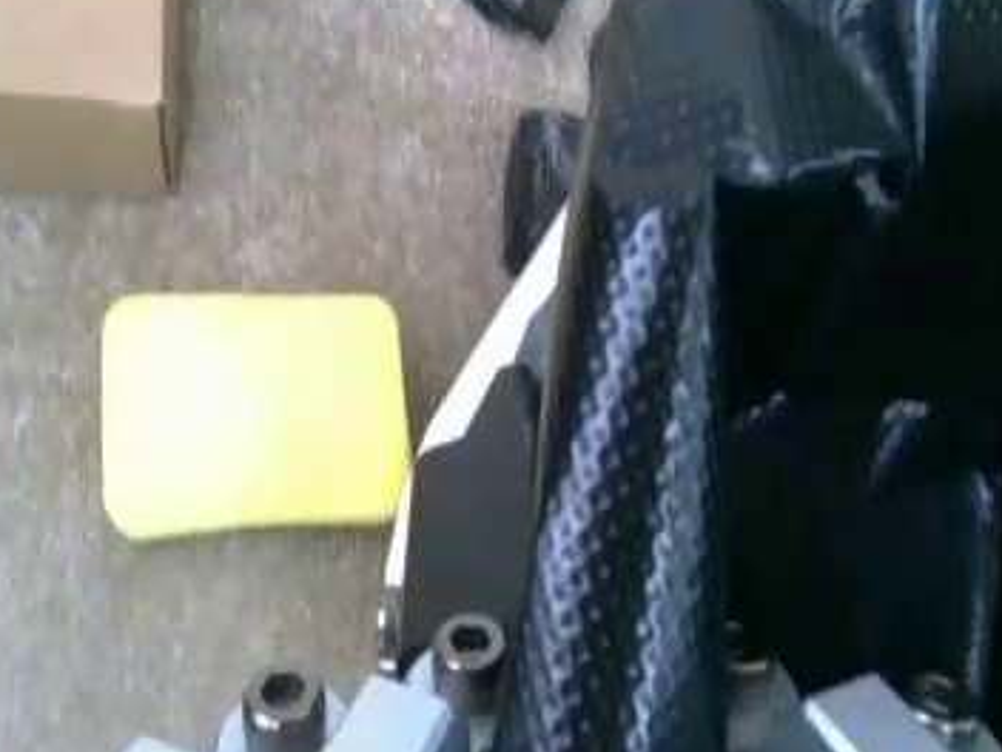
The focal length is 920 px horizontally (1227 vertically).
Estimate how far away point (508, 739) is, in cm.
9.0
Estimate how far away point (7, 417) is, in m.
0.343
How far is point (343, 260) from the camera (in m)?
0.397
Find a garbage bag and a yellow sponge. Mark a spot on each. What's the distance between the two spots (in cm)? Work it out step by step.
Garbage bag: at (966, 363), depth ≈ 12.4 cm
Yellow sponge: at (251, 405), depth ≈ 34.8 cm
Gap in the image plane ≈ 14.9 cm
Depth gap = 34.8 − 12.4 = 22.4 cm
Distance = √(gap in the image plane² + depth gap²) = √(14.9² + 22.4²) = 26.9 cm
